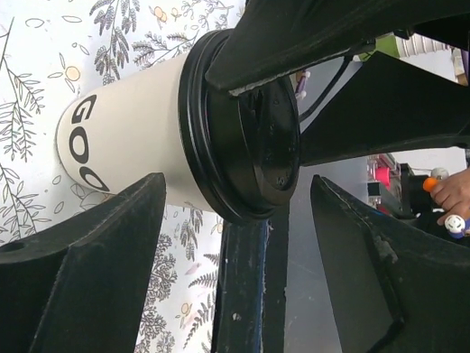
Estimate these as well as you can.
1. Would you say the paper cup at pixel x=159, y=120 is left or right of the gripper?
Left
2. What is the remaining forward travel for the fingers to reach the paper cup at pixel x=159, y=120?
1.4 centimeters
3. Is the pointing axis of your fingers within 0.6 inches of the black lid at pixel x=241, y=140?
Nope
